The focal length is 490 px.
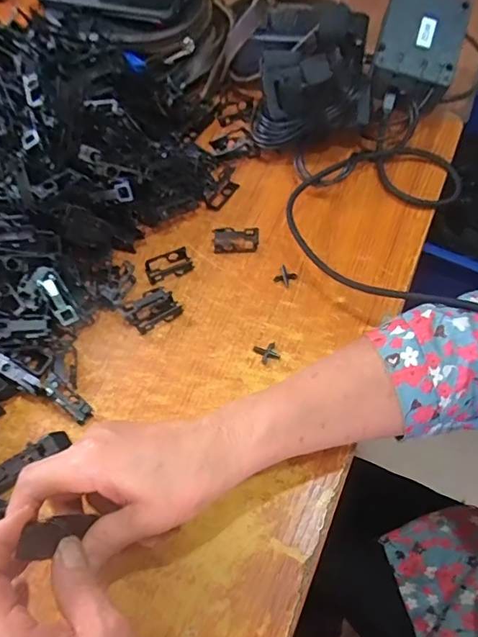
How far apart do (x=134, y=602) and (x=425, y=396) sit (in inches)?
8.93

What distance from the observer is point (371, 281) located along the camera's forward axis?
42.4cm

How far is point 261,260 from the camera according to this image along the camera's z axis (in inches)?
17.55

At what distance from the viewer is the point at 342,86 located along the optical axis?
18.65 inches

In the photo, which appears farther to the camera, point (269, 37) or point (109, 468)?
point (269, 37)

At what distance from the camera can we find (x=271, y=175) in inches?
19.67

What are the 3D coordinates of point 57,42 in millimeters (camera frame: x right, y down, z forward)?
(-172, -252, 555)

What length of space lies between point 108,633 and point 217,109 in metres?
0.504

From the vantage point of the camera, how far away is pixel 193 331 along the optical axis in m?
0.408

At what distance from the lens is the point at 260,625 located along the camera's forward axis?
270 mm

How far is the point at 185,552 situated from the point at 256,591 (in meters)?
0.053

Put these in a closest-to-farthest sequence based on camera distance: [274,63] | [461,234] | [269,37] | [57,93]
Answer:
[57,93], [274,63], [269,37], [461,234]

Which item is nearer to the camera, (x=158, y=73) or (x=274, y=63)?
(x=274, y=63)

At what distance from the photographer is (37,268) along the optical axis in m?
0.419

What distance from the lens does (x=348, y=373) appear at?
1.009 ft

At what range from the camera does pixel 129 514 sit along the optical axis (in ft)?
0.889

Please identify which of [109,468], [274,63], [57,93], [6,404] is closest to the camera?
[109,468]

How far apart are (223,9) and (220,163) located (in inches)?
8.79

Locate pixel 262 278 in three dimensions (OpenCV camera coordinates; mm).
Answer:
(21, -27, 434)

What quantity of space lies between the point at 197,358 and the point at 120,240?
0.470ft

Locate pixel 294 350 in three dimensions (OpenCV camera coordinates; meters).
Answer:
(0.044, 0.030, 0.388)

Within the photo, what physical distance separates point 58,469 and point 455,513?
0.367 metres
